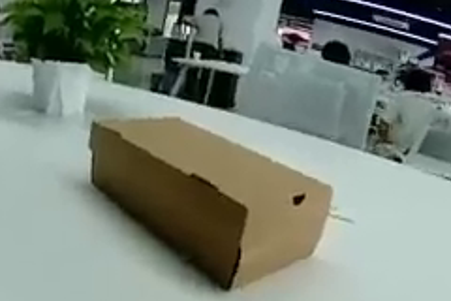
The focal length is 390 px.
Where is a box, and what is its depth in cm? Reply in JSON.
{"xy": [237, 211], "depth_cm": 35.4}
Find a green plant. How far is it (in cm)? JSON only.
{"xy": [64, 23], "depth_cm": 78.8}
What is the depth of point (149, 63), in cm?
510.6
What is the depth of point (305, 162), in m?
0.883
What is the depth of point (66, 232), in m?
0.428
